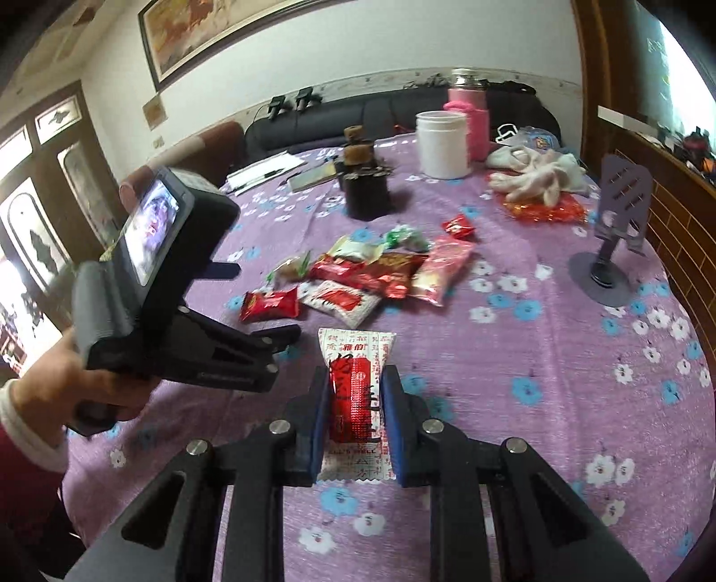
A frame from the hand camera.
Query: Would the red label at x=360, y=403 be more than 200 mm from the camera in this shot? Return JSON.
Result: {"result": false}
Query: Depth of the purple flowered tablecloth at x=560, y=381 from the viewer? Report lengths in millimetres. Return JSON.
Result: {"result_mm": 149}
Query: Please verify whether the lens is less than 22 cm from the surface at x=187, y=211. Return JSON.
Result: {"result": true}
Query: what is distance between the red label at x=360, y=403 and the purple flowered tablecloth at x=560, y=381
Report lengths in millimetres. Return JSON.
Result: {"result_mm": 149}
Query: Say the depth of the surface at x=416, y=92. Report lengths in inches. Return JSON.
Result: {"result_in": 44.7}
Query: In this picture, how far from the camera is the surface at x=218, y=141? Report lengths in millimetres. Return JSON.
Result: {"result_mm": 1422}
